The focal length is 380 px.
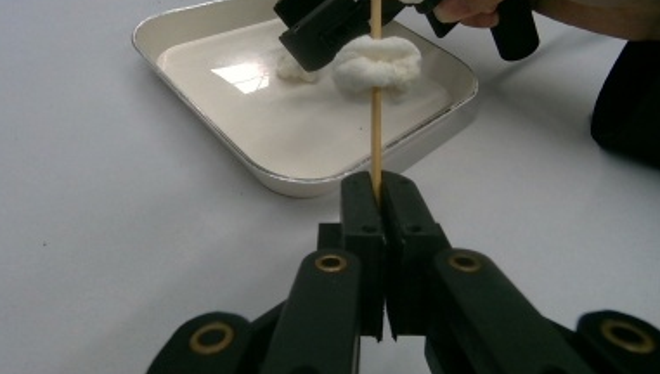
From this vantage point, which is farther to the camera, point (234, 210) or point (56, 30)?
point (56, 30)

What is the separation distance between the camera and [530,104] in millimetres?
239

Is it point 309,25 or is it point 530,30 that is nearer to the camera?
point 309,25

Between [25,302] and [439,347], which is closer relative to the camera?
[439,347]

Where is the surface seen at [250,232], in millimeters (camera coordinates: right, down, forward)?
(-31, 18, 148)

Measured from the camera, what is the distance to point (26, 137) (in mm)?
164

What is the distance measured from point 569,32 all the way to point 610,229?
0.761 feet

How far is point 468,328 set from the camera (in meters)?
0.05

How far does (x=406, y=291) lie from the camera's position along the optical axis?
73 millimetres

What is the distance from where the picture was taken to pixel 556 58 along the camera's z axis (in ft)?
0.95

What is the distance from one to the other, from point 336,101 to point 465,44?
0.454ft

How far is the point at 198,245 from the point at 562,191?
0.577ft

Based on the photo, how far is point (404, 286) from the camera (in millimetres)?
73

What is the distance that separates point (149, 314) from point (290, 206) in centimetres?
6.5

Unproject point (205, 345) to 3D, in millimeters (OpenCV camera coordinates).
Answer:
(-18, 22, 54)

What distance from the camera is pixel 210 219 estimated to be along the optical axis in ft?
0.49

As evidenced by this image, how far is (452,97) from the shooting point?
0.736 ft
